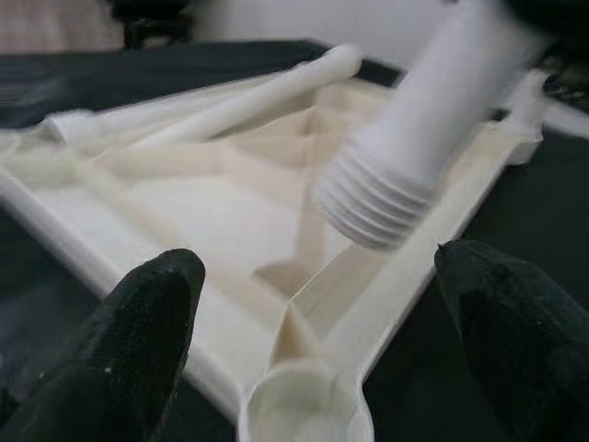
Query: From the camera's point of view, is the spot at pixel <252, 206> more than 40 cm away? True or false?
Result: False
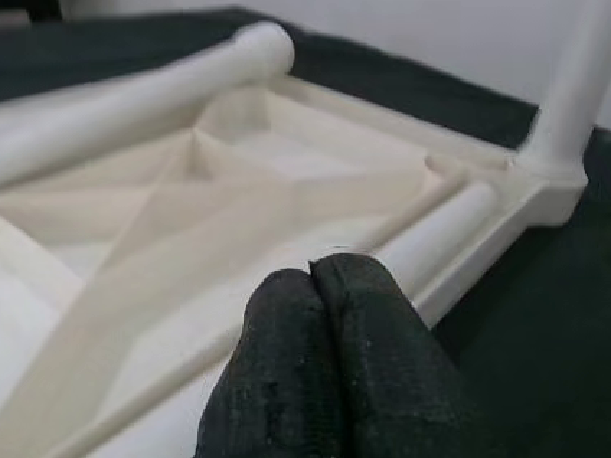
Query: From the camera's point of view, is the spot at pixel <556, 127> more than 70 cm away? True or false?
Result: False
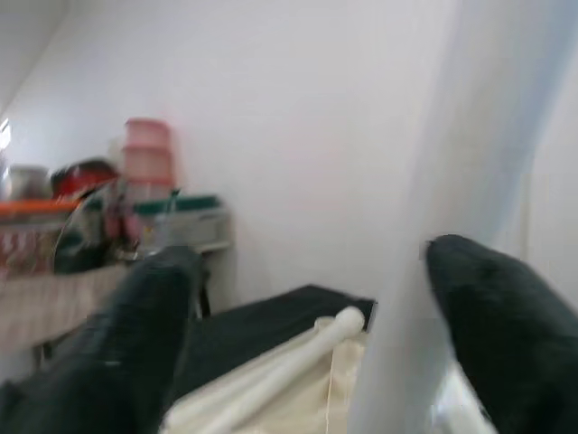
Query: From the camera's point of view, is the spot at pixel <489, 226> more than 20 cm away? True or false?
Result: False
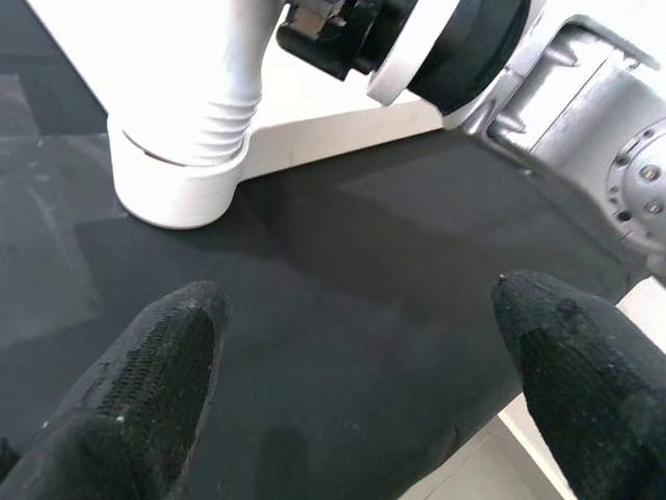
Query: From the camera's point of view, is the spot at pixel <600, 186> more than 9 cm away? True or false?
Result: True
